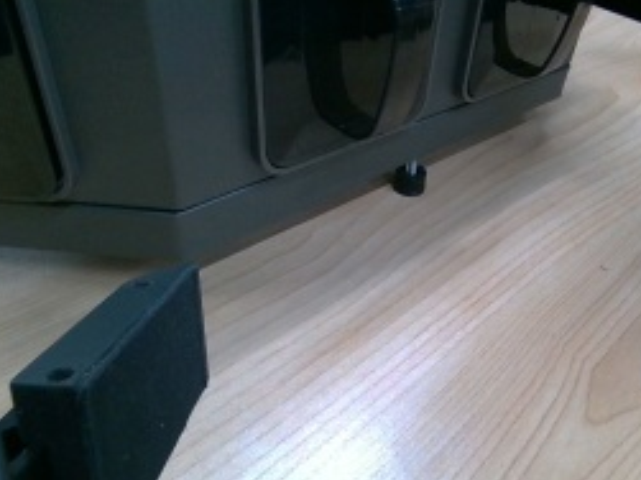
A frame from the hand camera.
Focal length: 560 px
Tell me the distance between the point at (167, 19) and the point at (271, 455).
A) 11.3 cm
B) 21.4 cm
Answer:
A
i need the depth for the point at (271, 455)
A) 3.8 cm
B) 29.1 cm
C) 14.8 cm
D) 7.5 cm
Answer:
C
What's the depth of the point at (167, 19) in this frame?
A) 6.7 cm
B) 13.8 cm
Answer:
B
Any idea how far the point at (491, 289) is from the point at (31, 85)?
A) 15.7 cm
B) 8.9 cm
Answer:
A
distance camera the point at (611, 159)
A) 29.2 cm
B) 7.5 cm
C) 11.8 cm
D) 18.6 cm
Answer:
A
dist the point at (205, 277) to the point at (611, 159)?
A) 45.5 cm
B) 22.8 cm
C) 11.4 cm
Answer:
B
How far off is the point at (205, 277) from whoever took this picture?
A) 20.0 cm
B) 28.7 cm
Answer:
A
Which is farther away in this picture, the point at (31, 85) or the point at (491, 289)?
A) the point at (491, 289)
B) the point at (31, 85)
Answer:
A
